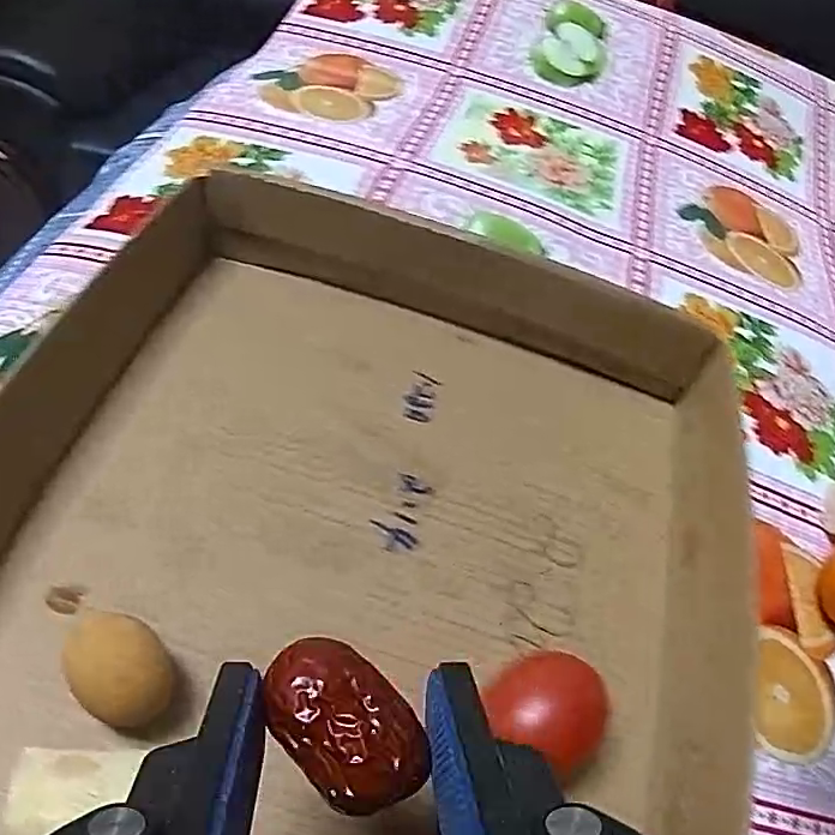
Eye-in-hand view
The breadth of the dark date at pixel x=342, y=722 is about 2 centimeters.
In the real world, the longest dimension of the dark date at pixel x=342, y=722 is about 3 centimeters.
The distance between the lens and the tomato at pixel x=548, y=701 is 16 centimeters.
